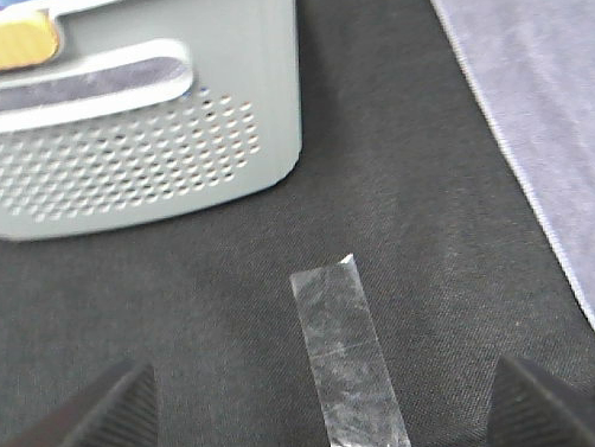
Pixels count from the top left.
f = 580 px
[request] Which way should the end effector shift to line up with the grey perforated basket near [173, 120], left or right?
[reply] left
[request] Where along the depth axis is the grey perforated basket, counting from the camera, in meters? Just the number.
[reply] 0.320
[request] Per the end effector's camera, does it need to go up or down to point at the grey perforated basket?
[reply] up
